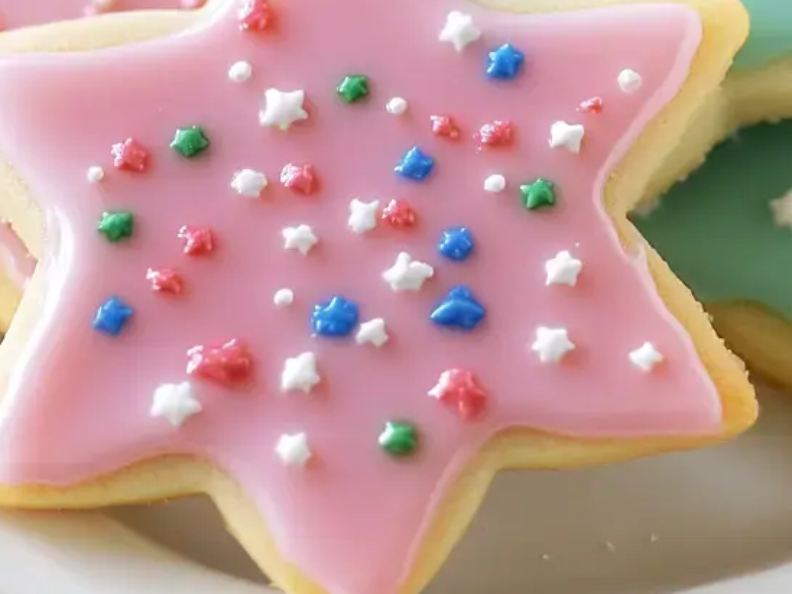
Question: What's the camera's distance to the star-shaped cookie at <338, 242>?
Answer: 29.2cm

